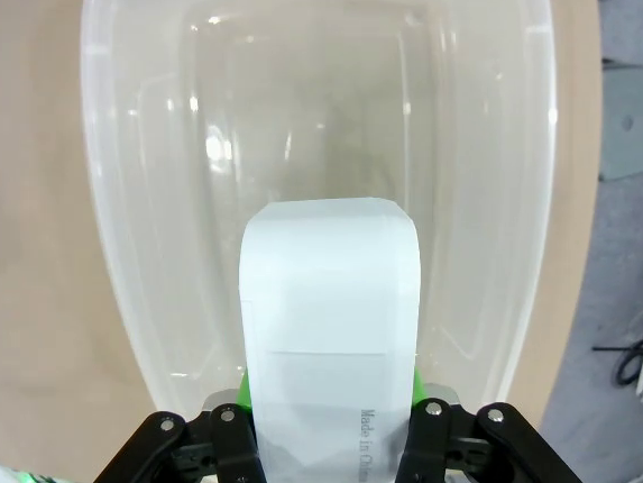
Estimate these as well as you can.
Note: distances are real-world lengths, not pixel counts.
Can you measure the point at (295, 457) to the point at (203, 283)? Looks like 0.211 m.
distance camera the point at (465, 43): 0.219 m or so.
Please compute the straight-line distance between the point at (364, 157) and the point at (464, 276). About 0.109 m apart.
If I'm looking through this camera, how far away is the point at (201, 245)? Around 0.286 m.
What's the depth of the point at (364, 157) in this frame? 0.269 m or so.
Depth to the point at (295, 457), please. Estimated at 0.106 m.
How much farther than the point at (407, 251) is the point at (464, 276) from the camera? Something like 0.180 m.
